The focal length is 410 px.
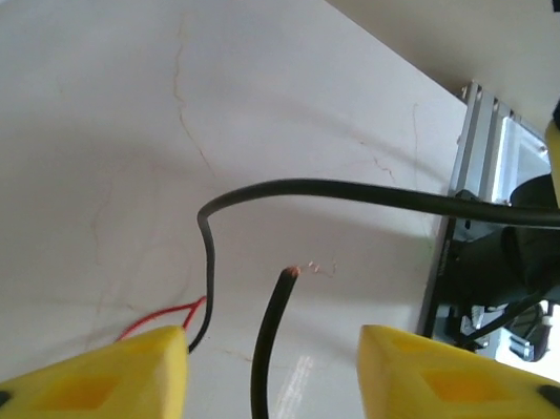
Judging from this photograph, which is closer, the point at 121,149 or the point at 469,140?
the point at 121,149

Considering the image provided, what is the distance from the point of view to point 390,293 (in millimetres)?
365

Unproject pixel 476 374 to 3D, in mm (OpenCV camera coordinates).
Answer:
(34, 28, 73)

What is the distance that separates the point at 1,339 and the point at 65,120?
0.159 m

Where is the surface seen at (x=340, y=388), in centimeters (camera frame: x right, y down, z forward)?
(4.5, 13.1, 30.9)

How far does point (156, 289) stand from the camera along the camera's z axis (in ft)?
0.926

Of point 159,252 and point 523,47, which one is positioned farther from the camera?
point 523,47

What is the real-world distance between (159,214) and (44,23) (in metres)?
0.194

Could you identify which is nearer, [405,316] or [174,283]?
[174,283]

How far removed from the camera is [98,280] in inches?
10.56

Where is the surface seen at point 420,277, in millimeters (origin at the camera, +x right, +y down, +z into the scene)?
(130, 63, 388)

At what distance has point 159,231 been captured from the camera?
300mm

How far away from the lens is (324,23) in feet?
1.626

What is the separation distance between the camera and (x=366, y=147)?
43.1 cm

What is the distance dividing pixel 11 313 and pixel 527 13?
60.8 cm

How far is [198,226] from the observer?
313 millimetres

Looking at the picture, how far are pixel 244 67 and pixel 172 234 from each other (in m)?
0.195

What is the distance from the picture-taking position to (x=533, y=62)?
1.767ft

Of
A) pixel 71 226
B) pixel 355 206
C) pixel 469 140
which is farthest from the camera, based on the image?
pixel 469 140

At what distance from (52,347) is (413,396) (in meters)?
0.242

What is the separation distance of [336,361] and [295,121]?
0.727 ft

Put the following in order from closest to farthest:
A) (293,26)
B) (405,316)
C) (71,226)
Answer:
1. (71,226)
2. (405,316)
3. (293,26)

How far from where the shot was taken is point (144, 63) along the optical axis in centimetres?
35.7
